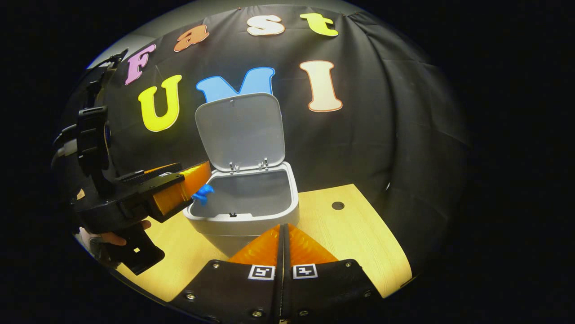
camera range to point (247,234): 19.8 centimetres
camera range to the lid at (240,130): 30.9 centimetres
camera range to point (265,104): 28.2 centimetres
camera range to point (342,233): 41.8 centimetres
camera range to the tabletop at (359,234): 39.6 centimetres
camera range to point (377,243): 33.6 centimetres
